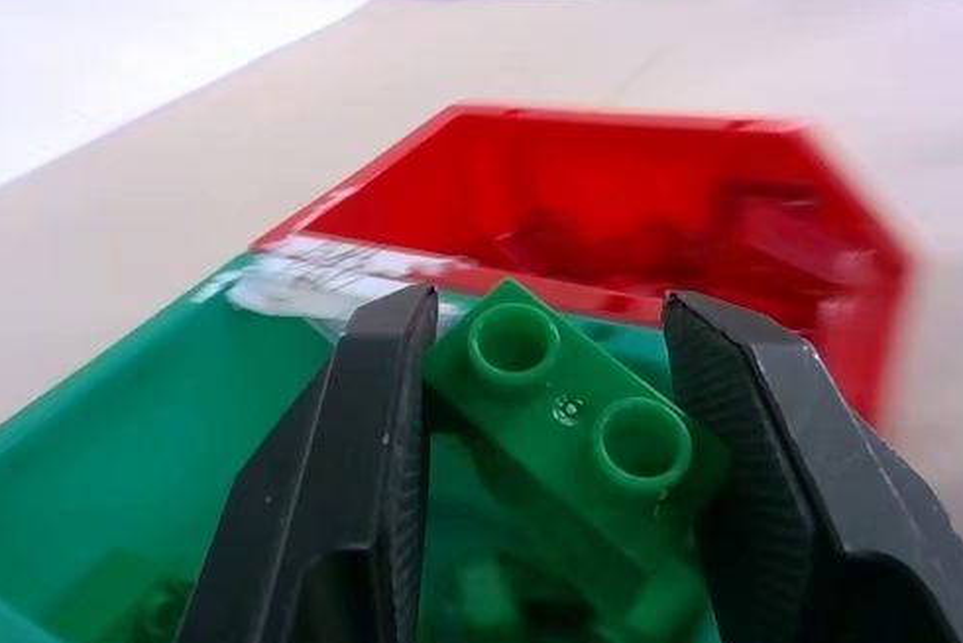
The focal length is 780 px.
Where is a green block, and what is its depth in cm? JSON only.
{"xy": [602, 468], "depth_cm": 7.6}
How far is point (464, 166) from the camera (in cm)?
32.4
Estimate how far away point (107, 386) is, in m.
0.202
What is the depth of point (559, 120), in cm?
29.7
